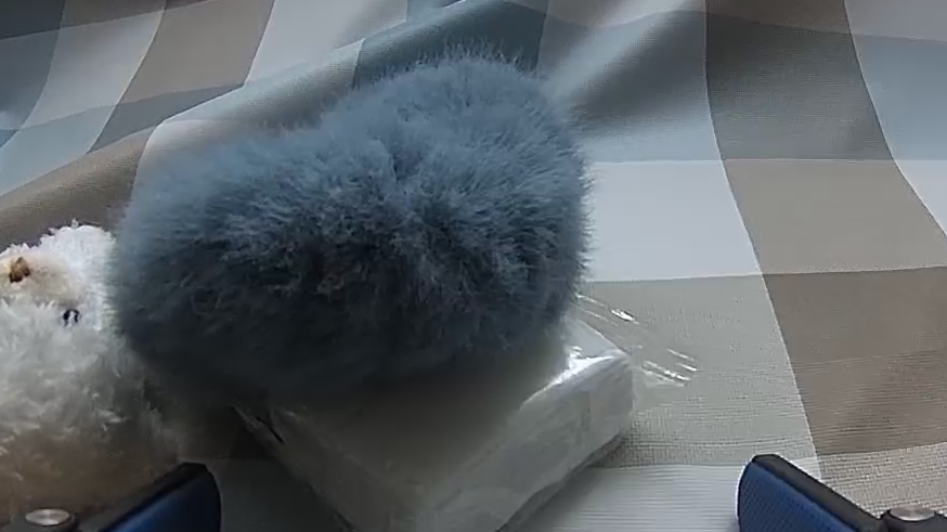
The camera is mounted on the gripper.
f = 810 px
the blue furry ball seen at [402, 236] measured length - 8 cm.
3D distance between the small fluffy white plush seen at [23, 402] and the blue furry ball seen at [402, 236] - 8 cm.
